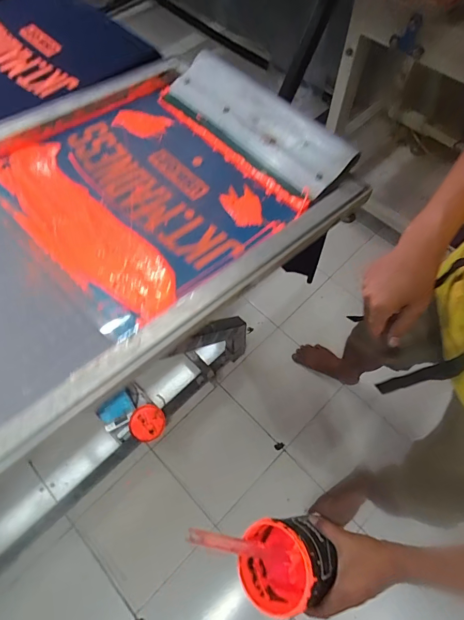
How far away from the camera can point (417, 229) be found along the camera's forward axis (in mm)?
452

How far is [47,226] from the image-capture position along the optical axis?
0.529 metres

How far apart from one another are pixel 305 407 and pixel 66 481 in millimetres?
771

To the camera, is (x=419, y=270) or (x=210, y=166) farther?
(x=210, y=166)

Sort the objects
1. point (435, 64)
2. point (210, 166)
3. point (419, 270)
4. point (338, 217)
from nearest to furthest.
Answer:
point (419, 270) → point (338, 217) → point (210, 166) → point (435, 64)

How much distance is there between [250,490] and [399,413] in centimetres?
51.1

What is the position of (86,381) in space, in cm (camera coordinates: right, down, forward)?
(-15.2, 7.5, 40.0)

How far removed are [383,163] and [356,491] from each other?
4.222 feet

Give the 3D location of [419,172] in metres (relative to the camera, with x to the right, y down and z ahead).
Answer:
(0.835, -0.610, 1.699)

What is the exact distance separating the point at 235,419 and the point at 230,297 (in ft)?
2.787

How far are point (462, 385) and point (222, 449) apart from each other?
0.832 meters

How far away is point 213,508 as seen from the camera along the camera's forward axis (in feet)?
3.612

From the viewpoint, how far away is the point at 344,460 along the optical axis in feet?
3.831

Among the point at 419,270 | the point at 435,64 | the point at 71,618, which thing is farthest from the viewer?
the point at 71,618

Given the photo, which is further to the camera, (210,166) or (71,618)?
(71,618)

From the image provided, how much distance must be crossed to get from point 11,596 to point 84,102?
1.195 metres

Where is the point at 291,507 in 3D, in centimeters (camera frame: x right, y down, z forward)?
(17.1, 57.0, 110.4)

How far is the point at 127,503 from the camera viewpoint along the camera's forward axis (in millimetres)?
1128

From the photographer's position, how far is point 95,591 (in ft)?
3.381

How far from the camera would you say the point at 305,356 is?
128.2 cm

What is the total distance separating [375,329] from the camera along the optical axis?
0.489 metres

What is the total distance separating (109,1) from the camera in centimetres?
202.5

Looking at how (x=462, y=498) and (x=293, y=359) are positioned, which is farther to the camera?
(x=293, y=359)
